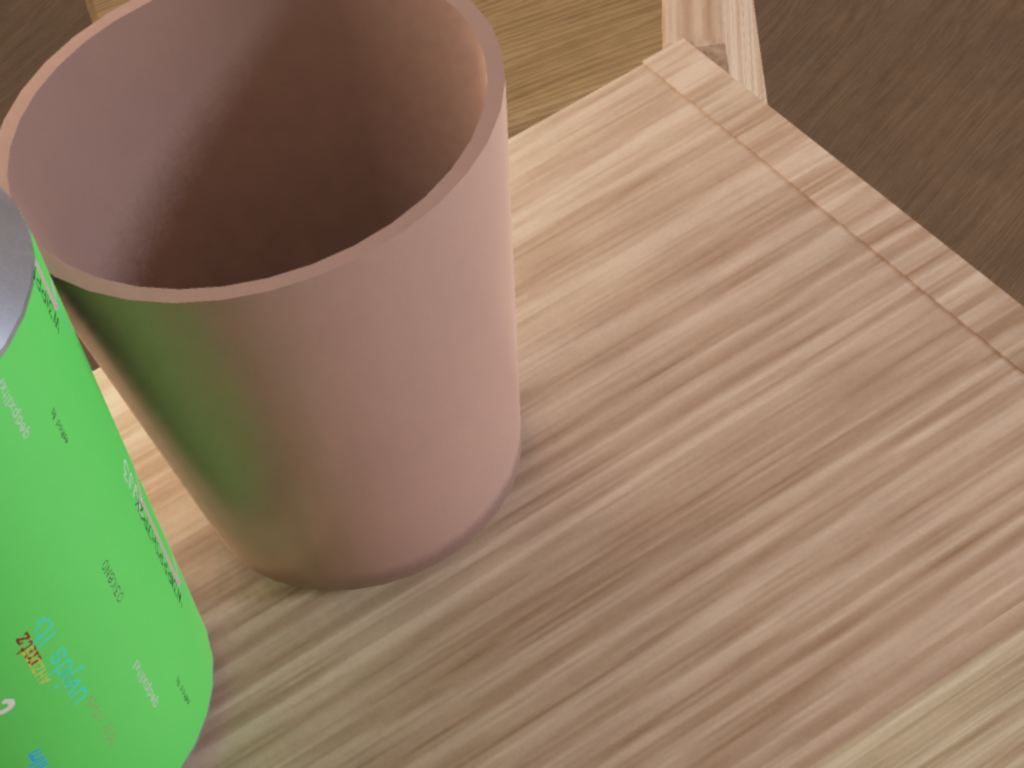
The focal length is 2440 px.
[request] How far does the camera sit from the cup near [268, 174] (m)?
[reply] Estimated at 0.463m.
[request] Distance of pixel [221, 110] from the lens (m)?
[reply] 0.453m.
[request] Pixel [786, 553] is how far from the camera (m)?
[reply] Roughly 0.438m from the viewpoint.
